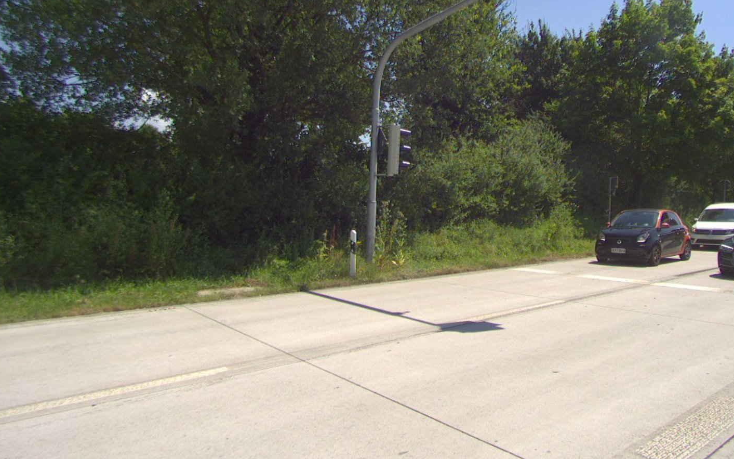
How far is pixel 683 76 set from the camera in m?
23.5

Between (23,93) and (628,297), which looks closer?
(628,297)

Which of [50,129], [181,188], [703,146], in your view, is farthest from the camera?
[703,146]

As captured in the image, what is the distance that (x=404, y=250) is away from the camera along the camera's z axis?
1500 cm

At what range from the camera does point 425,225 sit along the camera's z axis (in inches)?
668

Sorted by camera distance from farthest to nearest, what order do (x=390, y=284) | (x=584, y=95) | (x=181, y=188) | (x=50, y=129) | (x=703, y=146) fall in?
(x=584, y=95) > (x=703, y=146) > (x=50, y=129) > (x=181, y=188) > (x=390, y=284)

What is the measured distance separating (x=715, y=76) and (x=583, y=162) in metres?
7.42

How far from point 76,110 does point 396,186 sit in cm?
911

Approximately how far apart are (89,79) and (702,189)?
4075cm

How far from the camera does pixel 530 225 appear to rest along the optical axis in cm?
2026

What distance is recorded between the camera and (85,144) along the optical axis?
41.3 feet

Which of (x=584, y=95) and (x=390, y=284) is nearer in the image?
(x=390, y=284)

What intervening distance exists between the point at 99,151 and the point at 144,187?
5.76ft

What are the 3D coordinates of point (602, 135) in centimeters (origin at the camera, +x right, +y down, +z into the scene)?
(1427, -542, 3007)

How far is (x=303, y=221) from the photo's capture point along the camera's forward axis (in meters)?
14.5

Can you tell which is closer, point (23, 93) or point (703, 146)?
point (23, 93)

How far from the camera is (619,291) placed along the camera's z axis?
919 cm

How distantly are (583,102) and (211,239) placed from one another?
867 inches

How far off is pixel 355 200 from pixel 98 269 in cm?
686

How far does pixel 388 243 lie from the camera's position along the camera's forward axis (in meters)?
13.8

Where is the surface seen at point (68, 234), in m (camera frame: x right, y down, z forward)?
(-6.35, 0.09, 11.51)

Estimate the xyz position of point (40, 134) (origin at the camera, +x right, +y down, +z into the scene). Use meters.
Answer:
(-8.07, -2.29, 13.30)

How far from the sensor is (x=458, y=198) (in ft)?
57.7
